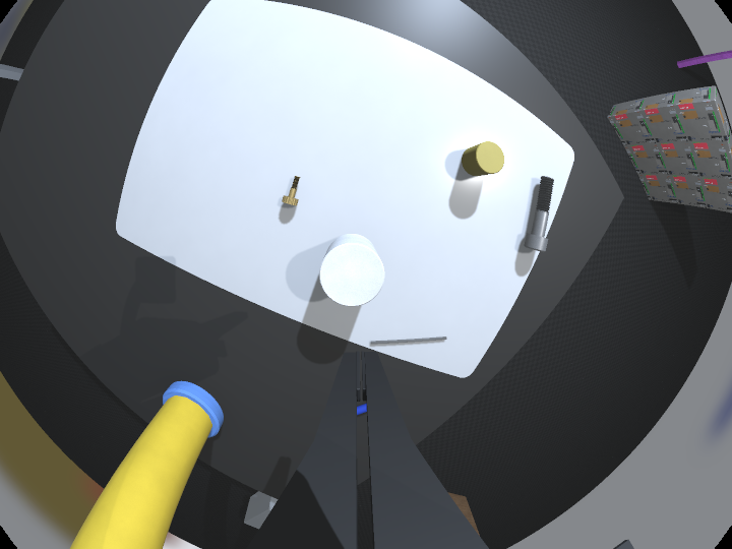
Query: So how far is the cylinder seen at <352, 270> from the bolt seen at <292, 193>?
(A) 2.0 inches
(B) 3.7 inches
Result: (B)
Query: how much farther is the spot at <471, 345> compared to the bolt seen at <292, 193>
(A) 6.9 inches
(B) 4.1 inches
(C) 11.7 inches
(D) 2.4 inches
Result: (D)
Query: How far into the scene is the cylinder seen at <352, 270>, counting from the camera?
(A) 4.7 inches
(B) 7.8 inches
Result: (B)
Query: Which one is deeper in the image, the spot at <651, 211> or the spot at <349, 271>?
(A) the spot at <651, 211>
(B) the spot at <349, 271>
Result: (A)
Query: What depth would a depth sensor at the camera report for the spot at <191, 319>?
(A) 10.5 inches
(B) 5.9 inches
Result: (A)
Query: depth from camera for the spot at <299, 84>
(A) 13.7 inches
(B) 3.1 inches
(C) 5.1 inches
(D) 8.3 inches
Result: (D)
Query: which one closer to camera, the spot at <282, 148> or the spot at <225, 346>?
(A) the spot at <225, 346>
(B) the spot at <282, 148>
Result: (B)
